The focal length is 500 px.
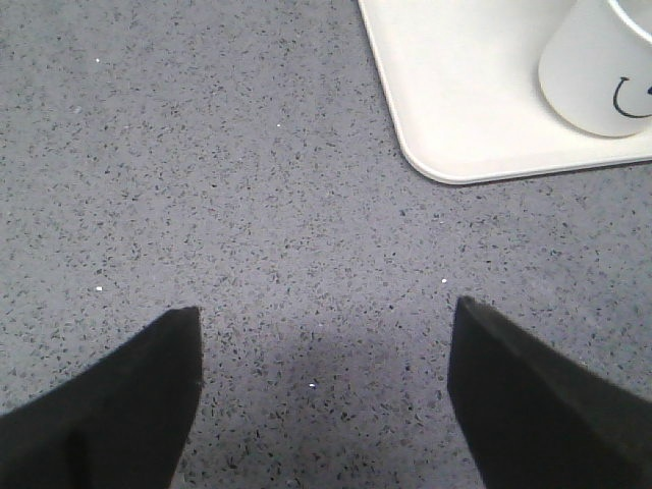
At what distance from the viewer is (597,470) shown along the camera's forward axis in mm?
67

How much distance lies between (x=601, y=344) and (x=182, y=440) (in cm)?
24.5

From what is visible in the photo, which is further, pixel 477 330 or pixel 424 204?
pixel 424 204

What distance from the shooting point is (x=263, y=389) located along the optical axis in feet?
0.816

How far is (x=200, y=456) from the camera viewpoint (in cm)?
23.4

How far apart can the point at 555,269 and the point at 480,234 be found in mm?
46

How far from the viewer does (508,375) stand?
9.0 centimetres

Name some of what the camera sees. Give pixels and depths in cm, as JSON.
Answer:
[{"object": "mug", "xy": [596, 70], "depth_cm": 28.6}]

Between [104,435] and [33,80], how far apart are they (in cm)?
32.1

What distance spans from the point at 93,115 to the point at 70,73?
0.039m

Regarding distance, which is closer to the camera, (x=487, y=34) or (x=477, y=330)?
(x=477, y=330)

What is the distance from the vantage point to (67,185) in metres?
0.293

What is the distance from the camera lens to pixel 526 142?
0.330 metres

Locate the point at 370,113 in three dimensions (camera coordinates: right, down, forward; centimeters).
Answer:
(2.9, -7.3, 33.3)

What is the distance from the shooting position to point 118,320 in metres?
0.260

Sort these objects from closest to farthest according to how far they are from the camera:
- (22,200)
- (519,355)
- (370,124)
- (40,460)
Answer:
1. (40,460)
2. (519,355)
3. (22,200)
4. (370,124)

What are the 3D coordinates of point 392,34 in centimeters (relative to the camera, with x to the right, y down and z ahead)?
(4.8, -13.8, 36.7)

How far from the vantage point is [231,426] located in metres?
0.240
